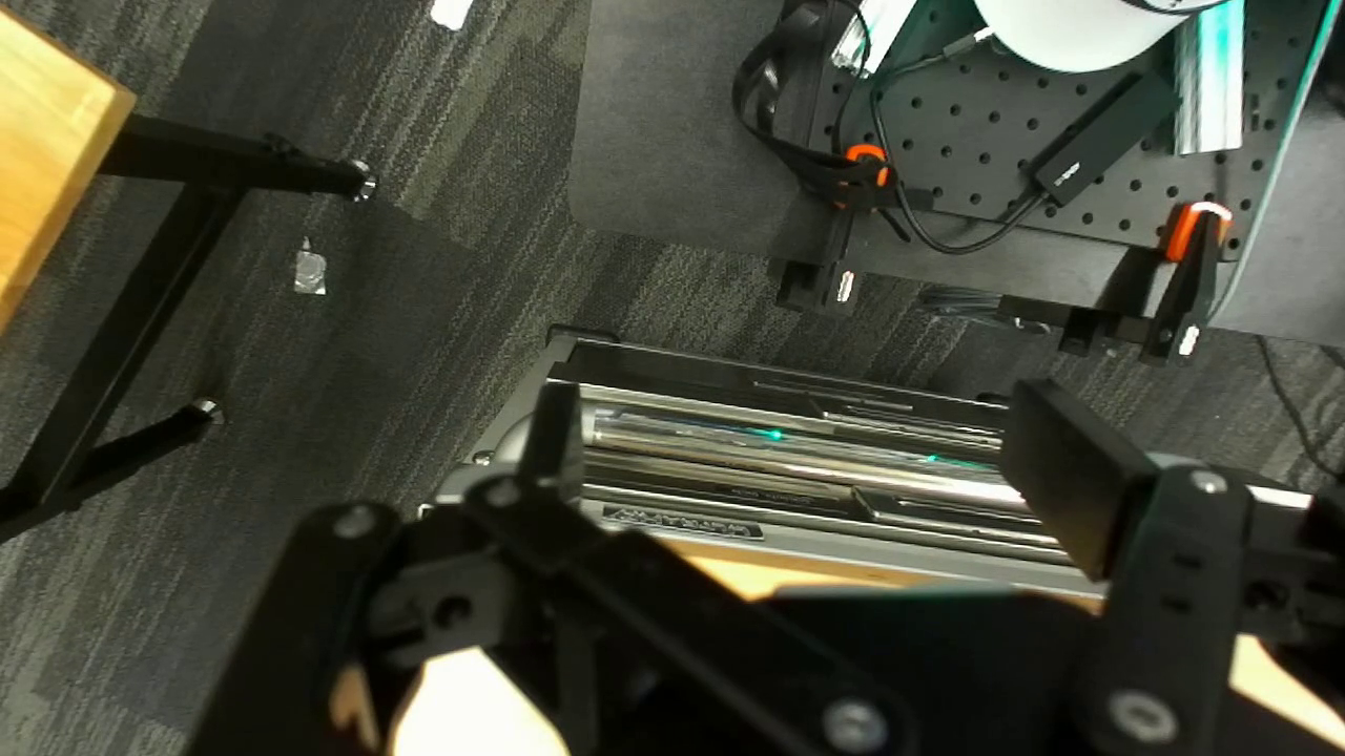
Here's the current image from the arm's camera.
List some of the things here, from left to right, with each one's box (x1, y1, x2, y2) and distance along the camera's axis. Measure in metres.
black metal table leg: [0, 185, 246, 541], 0.991 m
black metal table leg: [70, 399, 220, 502], 1.093 m
black metal table leg: [99, 116, 376, 201], 0.703 m
black metal machine: [188, 381, 1345, 756], 0.084 m
silver plastic packet: [294, 236, 327, 295], 1.275 m
black strap: [732, 0, 897, 211], 0.426 m
orange black clamp: [777, 143, 910, 315], 0.467 m
black perforated metal plate: [845, 0, 1327, 250], 0.427 m
black electronic adapter box: [1033, 71, 1179, 207], 0.417 m
orange black clamp: [1140, 202, 1233, 365], 0.433 m

